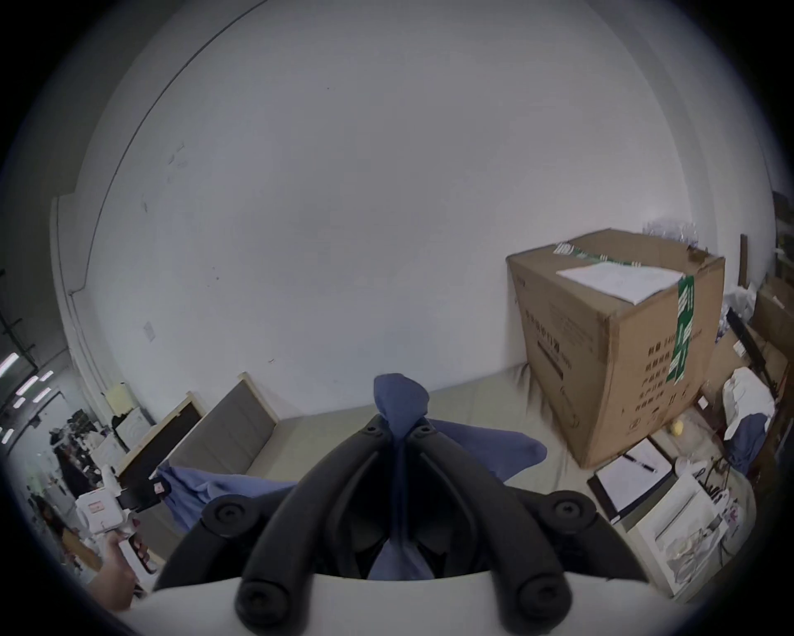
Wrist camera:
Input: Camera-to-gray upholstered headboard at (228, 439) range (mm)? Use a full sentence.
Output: Relative to the camera, the gray upholstered headboard at (228, 439) sits at a depth of 932 mm.
